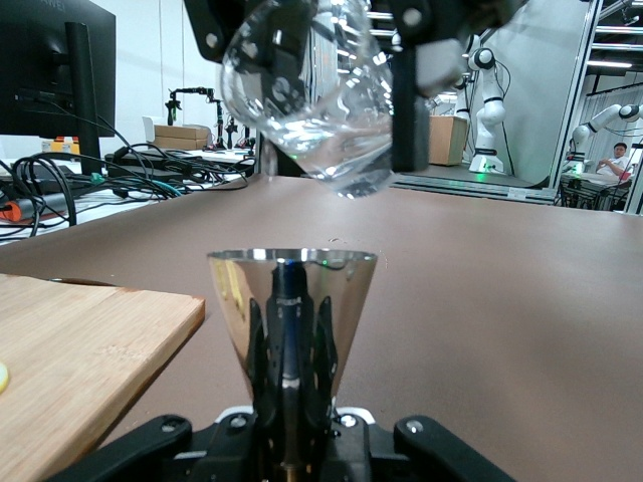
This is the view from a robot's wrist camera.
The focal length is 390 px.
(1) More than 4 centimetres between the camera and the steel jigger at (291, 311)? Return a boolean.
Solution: True
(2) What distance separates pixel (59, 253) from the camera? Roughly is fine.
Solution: The camera is 44 centimetres from pixel (59, 253).
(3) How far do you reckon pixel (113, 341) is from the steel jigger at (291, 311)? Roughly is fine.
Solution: I'd say 21 centimetres.
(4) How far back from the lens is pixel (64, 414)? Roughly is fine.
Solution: The camera is 19 centimetres from pixel (64, 414).
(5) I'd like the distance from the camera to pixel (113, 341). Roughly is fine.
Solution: Roughly 25 centimetres from the viewpoint.
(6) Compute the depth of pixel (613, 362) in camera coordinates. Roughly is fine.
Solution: Around 31 centimetres.
